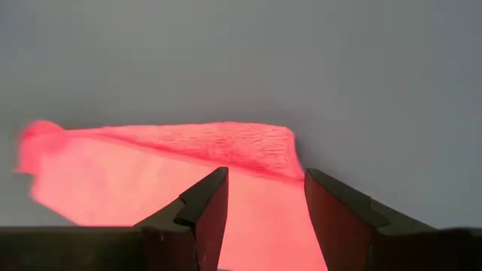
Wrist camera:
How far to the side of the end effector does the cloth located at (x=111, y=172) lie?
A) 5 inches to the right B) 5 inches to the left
B
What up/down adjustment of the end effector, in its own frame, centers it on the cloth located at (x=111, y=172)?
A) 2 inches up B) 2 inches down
B
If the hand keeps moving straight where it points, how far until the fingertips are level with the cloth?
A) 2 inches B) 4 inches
B
